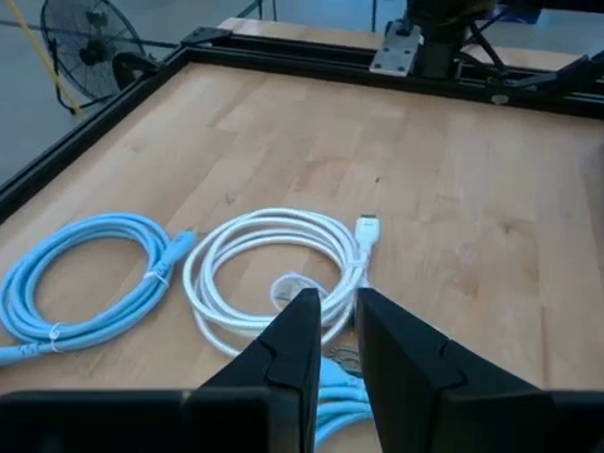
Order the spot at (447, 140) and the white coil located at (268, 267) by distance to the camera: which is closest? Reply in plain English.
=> For the spot at (447, 140) versus the white coil located at (268, 267), closer to the camera is the white coil located at (268, 267).
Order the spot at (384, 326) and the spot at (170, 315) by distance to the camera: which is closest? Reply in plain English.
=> For the spot at (384, 326) versus the spot at (170, 315), closer to the camera is the spot at (384, 326).
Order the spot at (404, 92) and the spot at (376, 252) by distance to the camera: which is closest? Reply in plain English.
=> For the spot at (404, 92) versus the spot at (376, 252), closer to the camera is the spot at (376, 252).
